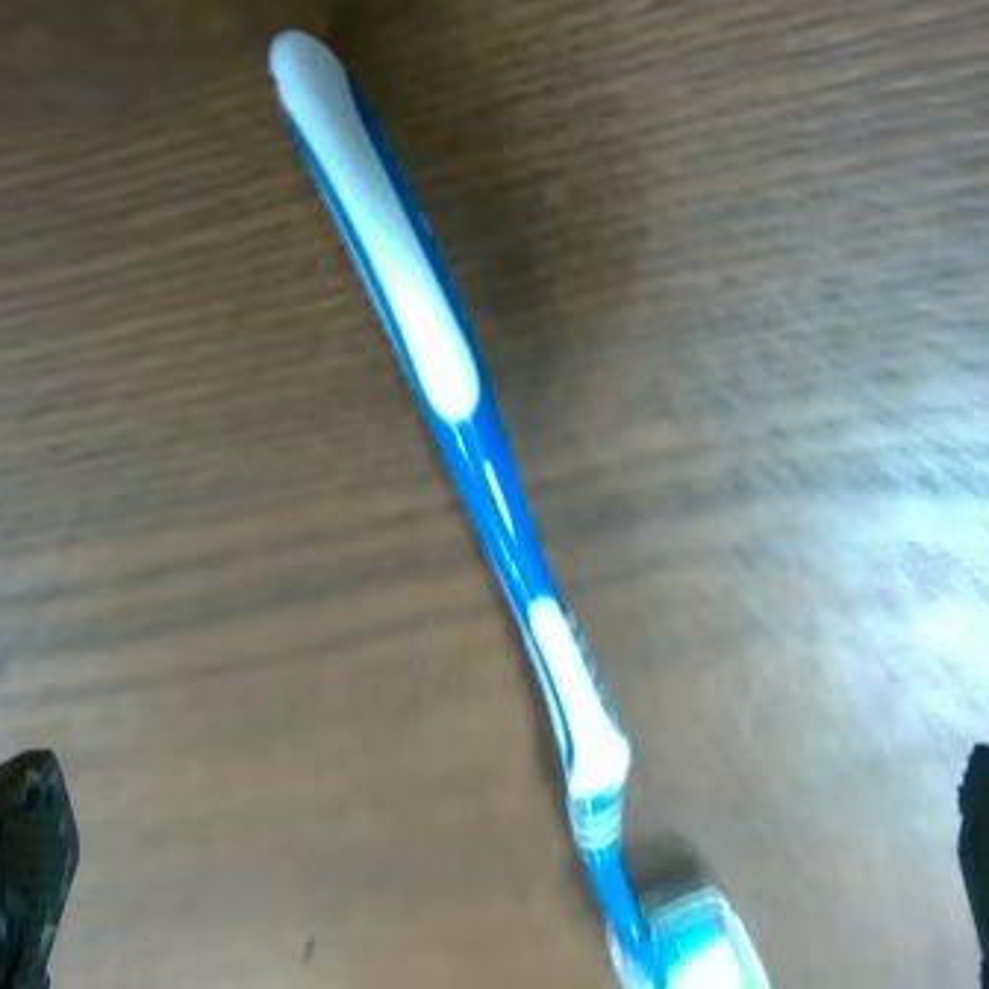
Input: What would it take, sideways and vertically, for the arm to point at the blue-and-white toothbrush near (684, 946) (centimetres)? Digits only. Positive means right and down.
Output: [3.4, 7.9]
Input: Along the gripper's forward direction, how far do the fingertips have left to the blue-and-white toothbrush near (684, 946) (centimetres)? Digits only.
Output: 4.7
